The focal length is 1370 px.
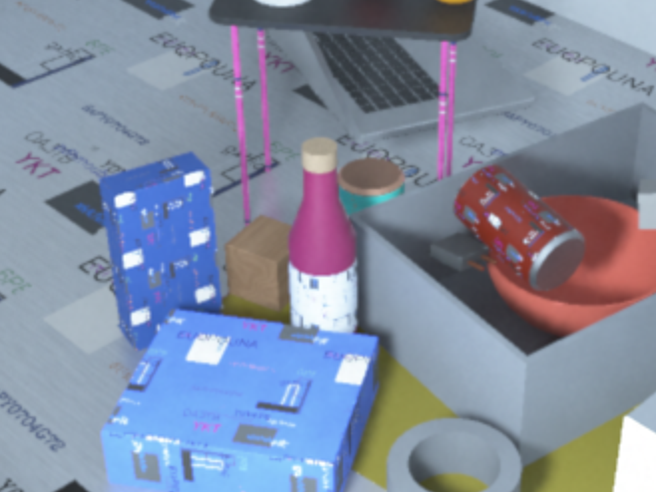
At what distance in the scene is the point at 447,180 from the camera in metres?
1.328

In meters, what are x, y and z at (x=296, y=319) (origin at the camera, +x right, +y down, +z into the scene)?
(-0.028, 0.067, 1.259)

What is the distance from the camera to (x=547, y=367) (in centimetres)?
112.3

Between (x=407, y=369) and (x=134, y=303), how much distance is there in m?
0.258

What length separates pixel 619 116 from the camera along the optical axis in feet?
4.677

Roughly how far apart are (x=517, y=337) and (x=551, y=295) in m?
0.072

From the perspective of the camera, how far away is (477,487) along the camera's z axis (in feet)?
3.801

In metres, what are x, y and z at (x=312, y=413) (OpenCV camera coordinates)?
(-0.013, 0.140, 1.153)

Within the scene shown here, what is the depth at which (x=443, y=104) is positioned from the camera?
1355mm

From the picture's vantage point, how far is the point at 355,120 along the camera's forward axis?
1637 millimetres

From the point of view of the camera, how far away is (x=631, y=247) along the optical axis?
136.1cm

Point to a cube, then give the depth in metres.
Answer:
(260, 263), 1.338 metres

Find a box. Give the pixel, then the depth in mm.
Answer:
[244, 413], 1155 mm

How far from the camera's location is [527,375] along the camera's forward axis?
1.112 m
